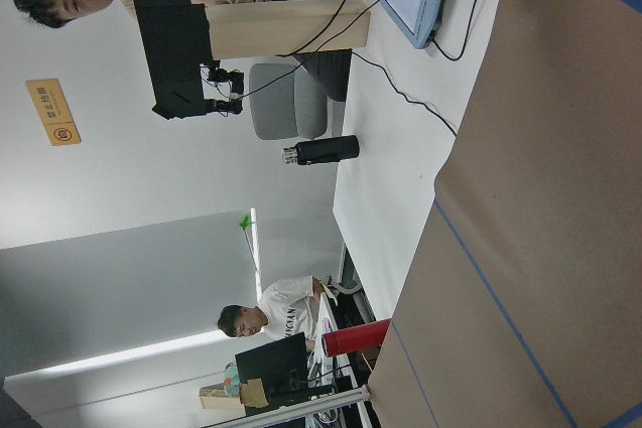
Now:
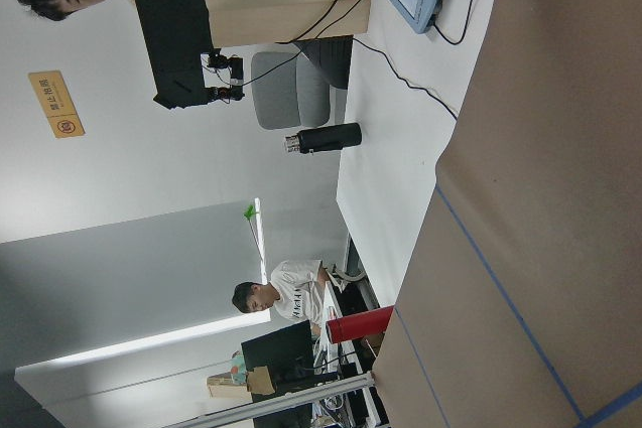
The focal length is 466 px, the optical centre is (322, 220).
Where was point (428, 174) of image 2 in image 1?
[427, 189]
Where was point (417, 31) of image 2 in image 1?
[417, 47]
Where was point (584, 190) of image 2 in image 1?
[584, 209]
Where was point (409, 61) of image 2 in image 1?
[408, 76]
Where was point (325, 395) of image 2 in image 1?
[319, 409]
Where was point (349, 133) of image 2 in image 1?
[346, 145]
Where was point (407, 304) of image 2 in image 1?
[404, 318]
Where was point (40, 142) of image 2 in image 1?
[37, 150]
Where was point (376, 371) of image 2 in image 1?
[371, 385]
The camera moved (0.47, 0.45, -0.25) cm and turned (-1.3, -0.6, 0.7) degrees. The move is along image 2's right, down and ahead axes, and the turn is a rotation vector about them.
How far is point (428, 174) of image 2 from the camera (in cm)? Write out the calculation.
Same point in image 1: (427, 189)
Lens distortion: small
With the camera's turn undone = (427, 189) rotated by (1.3, 0.6, -0.7) degrees = (432, 177)
Disparity in x = 432 - 428 = 4 px, too small to triangulate
Depth by eye: about 102.0 cm
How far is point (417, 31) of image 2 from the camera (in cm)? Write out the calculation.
Same point in image 1: (417, 47)
Lens distortion: small
With the camera's turn undone = (417, 47) rotated by (1.3, 0.6, -0.7) degrees = (421, 33)
Disparity in x = 421 - 417 = 4 px, too small to triangulate
Depth by eye: about 88.7 cm
